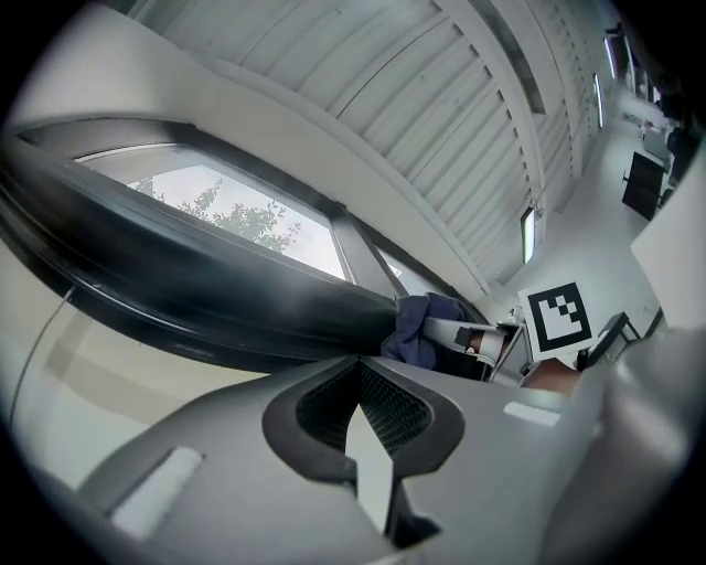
I'd like the distance from the camera to pixel (x=440, y=262).
A) 235.3 cm B) 151.2 cm C) 97.2 cm
B
Measure the straight-line distance from pixel (x=441, y=138) to the cloth at pixel (x=419, y=326).
A) 227.6 cm B) 153.0 cm
B
Tell me the distance between the camera and the cloth at pixel (x=419, y=326).
A) 9.0 cm B) 19.6 cm C) 42.7 cm
B
What distance separates pixel (x=427, y=345) from the camera?
A) 18.8 cm B) 11.0 cm C) 32.3 cm
A
